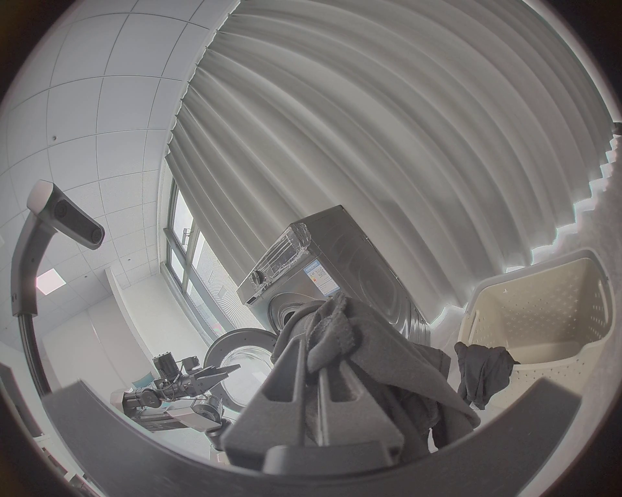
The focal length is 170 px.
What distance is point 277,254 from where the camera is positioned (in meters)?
0.556

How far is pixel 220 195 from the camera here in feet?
4.113

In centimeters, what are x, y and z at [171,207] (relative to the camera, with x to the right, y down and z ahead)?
(-233.7, -67.9, 227.0)

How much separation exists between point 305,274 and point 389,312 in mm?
340

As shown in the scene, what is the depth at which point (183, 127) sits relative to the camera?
4.024ft

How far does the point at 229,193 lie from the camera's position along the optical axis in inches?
46.31

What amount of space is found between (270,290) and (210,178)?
1.215 metres

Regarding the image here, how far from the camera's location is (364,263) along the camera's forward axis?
63.4 centimetres

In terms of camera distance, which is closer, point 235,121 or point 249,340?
point 249,340

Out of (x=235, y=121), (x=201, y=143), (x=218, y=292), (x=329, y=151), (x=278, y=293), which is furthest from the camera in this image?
(x=218, y=292)

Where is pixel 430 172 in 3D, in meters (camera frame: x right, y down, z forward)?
(0.510, -0.323, 0.587)

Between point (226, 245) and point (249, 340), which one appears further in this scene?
point (226, 245)

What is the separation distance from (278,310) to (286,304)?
7.6cm

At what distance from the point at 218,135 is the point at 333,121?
100.6cm

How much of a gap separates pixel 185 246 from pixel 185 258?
12.04 inches

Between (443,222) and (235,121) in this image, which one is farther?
(235,121)

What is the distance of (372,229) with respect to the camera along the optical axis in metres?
0.783

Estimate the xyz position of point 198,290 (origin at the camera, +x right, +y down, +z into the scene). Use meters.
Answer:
(-1.918, 0.721, 2.505)

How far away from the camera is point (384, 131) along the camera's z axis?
24.55 inches

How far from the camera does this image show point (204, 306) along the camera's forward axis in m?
2.934

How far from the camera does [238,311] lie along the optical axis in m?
2.290

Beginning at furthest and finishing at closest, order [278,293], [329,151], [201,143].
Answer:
1. [201,143]
2. [329,151]
3. [278,293]

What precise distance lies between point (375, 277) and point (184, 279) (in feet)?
12.242
